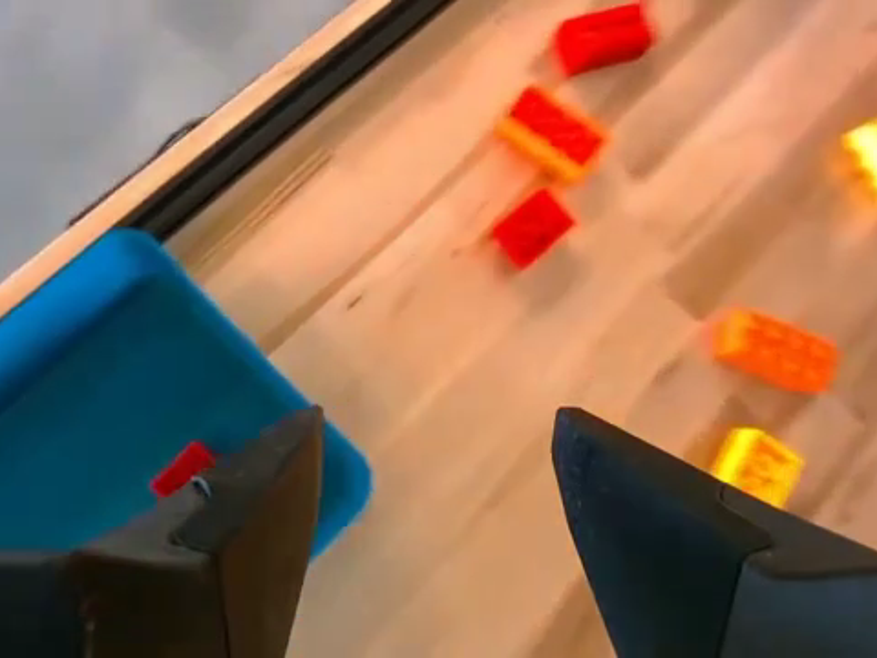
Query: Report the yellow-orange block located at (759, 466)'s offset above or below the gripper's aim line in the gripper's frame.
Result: down 13.9 centimeters
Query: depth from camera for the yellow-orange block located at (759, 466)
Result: 35.2 centimeters
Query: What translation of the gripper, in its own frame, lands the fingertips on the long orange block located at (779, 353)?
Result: right 22.7 centimeters / down 8.0 centimeters / forward 24.3 centimeters
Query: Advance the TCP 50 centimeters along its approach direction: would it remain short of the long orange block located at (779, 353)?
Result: no
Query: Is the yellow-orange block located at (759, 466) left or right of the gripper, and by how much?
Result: right 20.7 centimeters
